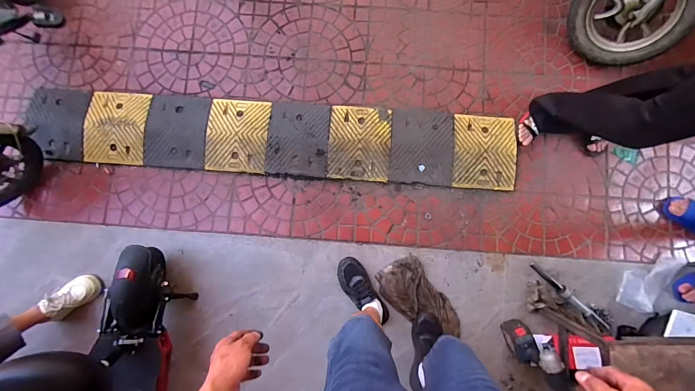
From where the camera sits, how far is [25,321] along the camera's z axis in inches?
40.64

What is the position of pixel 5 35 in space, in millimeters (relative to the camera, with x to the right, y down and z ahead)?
(-1385, -646, 1290)

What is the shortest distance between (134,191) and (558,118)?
63.47 inches

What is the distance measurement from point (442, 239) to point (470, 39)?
33.15 inches

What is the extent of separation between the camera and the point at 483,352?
121.3 cm

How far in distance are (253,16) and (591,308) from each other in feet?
5.854

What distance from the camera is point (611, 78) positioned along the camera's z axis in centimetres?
132.1

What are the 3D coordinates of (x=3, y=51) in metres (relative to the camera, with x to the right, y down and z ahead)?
(-1.554, -0.648, 1.439)

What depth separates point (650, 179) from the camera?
1.260 metres

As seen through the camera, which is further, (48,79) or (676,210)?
(48,79)

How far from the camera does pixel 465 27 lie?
4.398 feet

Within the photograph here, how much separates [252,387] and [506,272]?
3.598ft

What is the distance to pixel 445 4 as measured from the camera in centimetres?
135.8

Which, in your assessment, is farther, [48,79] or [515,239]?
[48,79]

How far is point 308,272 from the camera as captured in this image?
4.083 feet

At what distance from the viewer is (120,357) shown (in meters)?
0.988

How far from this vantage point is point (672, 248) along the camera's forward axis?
1227 millimetres

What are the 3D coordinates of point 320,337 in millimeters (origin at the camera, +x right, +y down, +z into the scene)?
(-105, 561, 1260)

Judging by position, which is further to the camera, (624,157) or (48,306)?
(624,157)

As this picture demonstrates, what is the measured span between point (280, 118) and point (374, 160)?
416 mm

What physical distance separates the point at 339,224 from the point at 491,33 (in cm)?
101.4
